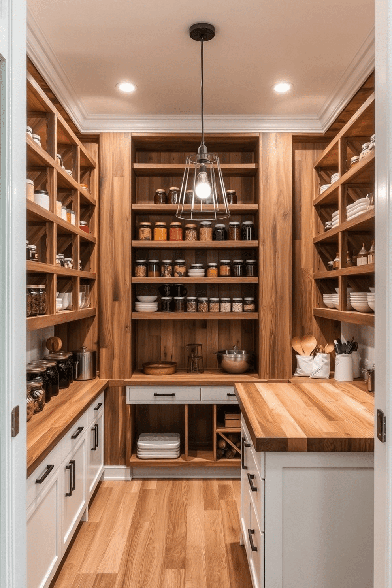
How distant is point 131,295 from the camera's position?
350 cm

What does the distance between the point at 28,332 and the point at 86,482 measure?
0.98 metres

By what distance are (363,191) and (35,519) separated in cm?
284

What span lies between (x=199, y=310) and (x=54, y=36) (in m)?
2.03

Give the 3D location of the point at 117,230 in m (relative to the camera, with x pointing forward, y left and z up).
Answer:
(3.45, 0.60, 0.48)

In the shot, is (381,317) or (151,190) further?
(151,190)

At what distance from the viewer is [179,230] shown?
356 centimetres

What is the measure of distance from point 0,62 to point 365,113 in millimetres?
1943

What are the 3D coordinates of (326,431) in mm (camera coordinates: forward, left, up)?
(1768, -508, -534)

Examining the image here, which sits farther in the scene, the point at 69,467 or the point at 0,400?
the point at 69,467

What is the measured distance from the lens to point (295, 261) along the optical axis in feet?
12.0

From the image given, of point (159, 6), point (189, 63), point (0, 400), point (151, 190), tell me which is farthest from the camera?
point (151, 190)

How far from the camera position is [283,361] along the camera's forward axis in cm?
346

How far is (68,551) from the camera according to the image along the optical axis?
2.45 metres

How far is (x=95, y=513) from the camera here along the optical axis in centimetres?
289

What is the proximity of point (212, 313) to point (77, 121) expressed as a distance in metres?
1.73

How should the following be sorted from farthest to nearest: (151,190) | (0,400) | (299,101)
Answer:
(151,190), (299,101), (0,400)

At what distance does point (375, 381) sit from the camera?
3.82 ft

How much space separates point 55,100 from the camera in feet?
9.54

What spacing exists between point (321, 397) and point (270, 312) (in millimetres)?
1155

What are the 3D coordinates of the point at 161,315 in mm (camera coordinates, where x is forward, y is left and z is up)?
(3484, 265, -162)

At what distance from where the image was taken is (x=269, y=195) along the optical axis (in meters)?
3.47

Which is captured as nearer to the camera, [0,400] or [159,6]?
[0,400]
